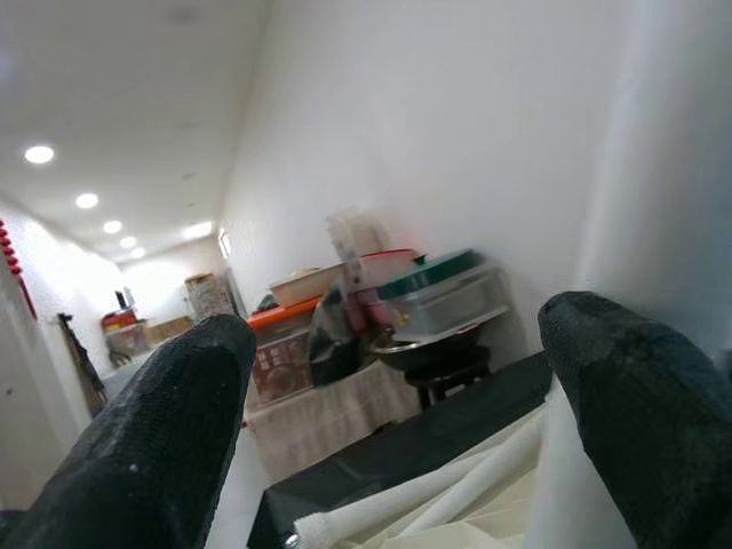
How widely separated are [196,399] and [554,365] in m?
0.066

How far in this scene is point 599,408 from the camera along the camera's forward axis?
0.244 feet

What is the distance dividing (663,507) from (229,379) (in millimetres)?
68

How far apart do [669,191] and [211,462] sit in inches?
3.62

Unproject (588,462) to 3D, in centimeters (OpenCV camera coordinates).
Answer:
(4.4, 3.8, 9.4)

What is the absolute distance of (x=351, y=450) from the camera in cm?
91.6

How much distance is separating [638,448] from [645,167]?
5.2 cm

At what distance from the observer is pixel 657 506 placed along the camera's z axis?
0.064m

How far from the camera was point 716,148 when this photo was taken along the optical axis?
0.260ft

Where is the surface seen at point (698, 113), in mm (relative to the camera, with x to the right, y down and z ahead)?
(56, -28, 79)

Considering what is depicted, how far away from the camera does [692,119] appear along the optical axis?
3.15 inches

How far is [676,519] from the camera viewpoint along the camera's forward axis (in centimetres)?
6.2

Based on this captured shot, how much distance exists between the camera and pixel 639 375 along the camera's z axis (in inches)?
2.66

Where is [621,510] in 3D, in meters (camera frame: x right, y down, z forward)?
(0.039, 0.037, 0.072)

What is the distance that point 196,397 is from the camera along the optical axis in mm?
71

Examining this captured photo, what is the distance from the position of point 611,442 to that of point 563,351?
0.062 feet

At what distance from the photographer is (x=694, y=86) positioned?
0.078 meters
